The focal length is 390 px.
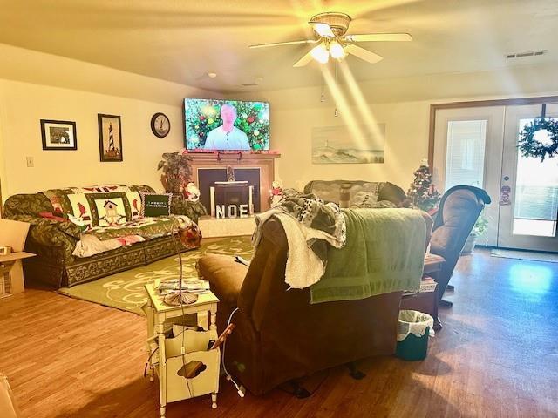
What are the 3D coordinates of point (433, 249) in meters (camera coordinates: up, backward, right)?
(-0.35, -3.34, 1.33)

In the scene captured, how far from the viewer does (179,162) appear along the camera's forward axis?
6.12 m

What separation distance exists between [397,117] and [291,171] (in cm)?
210

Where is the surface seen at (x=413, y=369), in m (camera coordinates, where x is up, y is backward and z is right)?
(-1.01, -2.43, 0.84)

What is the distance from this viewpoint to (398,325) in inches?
99.5

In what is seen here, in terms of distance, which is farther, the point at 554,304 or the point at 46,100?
the point at 46,100

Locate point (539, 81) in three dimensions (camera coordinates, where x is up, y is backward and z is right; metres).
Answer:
(1.69, -5.15, 3.44)

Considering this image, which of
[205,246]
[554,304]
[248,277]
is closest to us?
[248,277]

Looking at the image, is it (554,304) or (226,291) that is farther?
(554,304)

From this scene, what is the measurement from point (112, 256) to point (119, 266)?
159 millimetres

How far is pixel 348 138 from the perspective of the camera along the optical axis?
21.8 feet

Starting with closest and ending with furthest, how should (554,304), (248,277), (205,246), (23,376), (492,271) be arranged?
(248,277) → (23,376) → (554,304) → (492,271) → (205,246)

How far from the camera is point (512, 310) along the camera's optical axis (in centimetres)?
337

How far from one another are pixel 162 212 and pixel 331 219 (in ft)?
13.4

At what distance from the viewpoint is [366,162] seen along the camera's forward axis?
21.4 ft

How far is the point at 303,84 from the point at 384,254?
184 inches

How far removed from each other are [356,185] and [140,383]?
4.79 m

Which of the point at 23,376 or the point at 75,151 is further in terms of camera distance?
the point at 75,151

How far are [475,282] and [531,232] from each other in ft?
6.50

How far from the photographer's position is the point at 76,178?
17.0 ft

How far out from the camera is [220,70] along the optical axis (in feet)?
17.5

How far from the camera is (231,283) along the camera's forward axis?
226 cm

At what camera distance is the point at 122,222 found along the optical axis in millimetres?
5098
